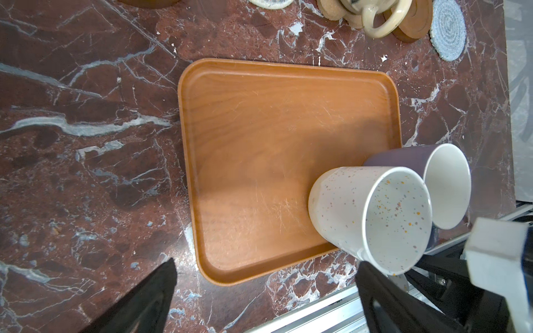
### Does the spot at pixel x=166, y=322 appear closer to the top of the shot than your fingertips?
nope

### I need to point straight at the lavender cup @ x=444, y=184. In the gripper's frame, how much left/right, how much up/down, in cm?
right 22.8 centimeters; down 3.8 centimeters

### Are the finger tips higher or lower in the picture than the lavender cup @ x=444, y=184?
lower

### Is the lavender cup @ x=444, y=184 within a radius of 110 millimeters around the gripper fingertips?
nope

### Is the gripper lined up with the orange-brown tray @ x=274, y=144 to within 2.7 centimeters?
yep

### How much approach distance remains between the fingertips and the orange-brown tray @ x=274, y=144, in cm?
15.2 centimeters

